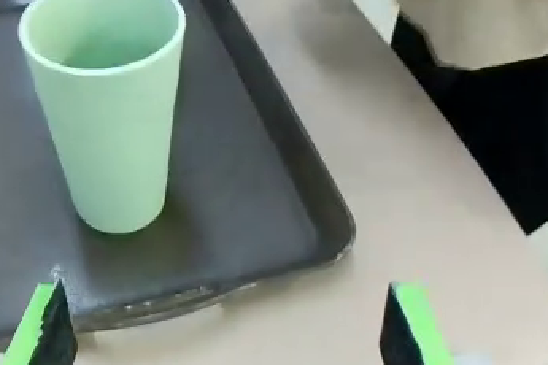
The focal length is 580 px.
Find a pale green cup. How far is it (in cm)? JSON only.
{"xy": [102, 38], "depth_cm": 35.3}
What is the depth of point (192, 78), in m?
0.51
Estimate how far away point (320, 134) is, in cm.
47.1
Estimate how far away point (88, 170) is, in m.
0.34
